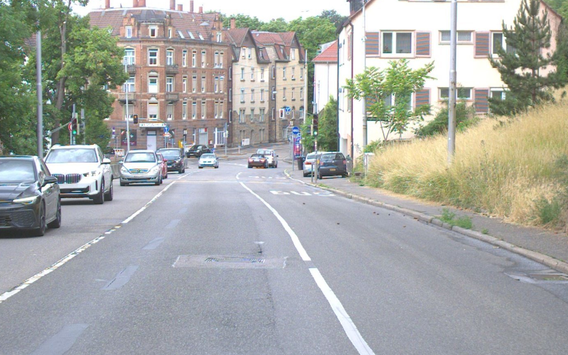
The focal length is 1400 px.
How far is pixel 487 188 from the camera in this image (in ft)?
107

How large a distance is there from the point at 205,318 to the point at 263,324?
2.13 feet

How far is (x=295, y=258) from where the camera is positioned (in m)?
19.1

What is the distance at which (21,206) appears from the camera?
2442 centimetres

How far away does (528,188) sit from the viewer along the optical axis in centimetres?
3079

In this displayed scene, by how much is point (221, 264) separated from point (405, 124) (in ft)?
164

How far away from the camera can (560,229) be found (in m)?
24.7

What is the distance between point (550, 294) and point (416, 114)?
5058 cm

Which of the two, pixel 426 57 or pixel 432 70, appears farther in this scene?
pixel 426 57

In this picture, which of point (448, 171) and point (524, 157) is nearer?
point (524, 157)

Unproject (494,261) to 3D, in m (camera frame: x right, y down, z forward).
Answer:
(2.95, 1.17, 19.80)

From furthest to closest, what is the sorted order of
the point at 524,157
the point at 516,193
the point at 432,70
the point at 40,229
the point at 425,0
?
the point at 425,0 → the point at 432,70 → the point at 524,157 → the point at 516,193 → the point at 40,229

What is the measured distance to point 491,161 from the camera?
110ft

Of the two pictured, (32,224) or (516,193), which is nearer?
(32,224)

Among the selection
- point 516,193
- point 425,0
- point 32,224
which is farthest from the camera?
point 425,0

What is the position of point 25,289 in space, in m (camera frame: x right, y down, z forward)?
(-2.78, 1.19, 15.05)

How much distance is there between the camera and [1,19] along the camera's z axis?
4977cm

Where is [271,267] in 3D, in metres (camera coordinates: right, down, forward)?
(-0.16, 1.13, 17.87)

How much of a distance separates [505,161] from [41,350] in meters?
24.0

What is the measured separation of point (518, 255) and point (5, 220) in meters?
9.21

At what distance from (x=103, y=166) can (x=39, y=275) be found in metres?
23.6

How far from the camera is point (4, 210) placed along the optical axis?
24.4m

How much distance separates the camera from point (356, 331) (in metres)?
11.7
